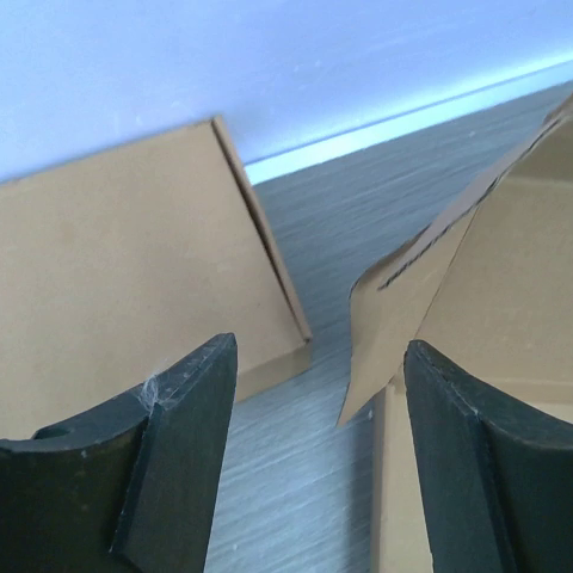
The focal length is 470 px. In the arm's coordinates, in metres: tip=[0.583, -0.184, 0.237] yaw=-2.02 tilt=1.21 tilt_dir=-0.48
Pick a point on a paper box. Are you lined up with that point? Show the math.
Paper box: at (92, 269)
Going straight down, the gripper lands at: (287, 402)
Error right in the picture ≈ -0.132 m
Error up in the picture ≈ 0.075 m
Picture right, in the arm's axes = (cos(yaw), sin(yaw)) = (cos(-2.02), sin(-2.02)) = (-0.434, -0.901)
Picture up, in the arm's axes = (-sin(yaw), cos(yaw)) = (0.901, -0.434)
Move = error right × picture right + error up × picture up = -0.132 × (-0.434, -0.901) + 0.075 × (0.901, -0.434) = (0.125, 0.086) m
Target = tip + move = (0.583, -0.184) + (0.125, 0.086) = (0.708, -0.098) m
Distance to move = √(0.125² + 0.086²) = 0.152 m
Lined up (within 0.02 m)? 0.152 ≥ 0.02, so no
